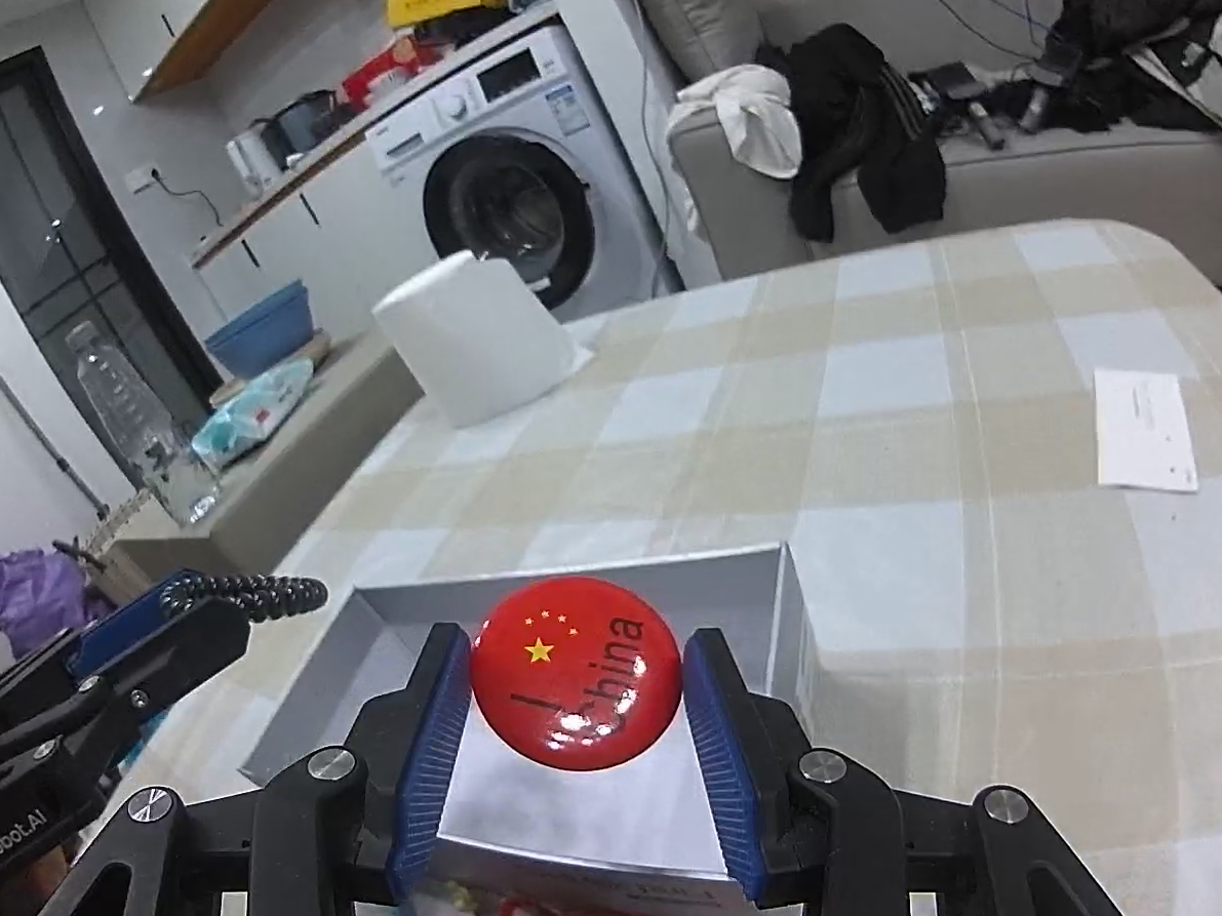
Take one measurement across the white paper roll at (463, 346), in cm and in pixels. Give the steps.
Physical span ≈ 11.9 cm
Edge pixels: (419, 384), (530, 290)
Apparent span = sqrt((530 - 419)^2 + (384 - 290)^2) = 145 px
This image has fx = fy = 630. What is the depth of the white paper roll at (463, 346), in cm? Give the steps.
Depth = focal length * physical span / apparent span = 630 * 11.9 / 145 = 51.7 cm
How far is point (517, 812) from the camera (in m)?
0.207
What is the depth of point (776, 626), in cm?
15.4
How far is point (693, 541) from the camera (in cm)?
28.8
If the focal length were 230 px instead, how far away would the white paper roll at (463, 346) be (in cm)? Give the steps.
Depth = focal length * physical span / apparent span = 230 * 11.9 / 145 = 18.9 cm
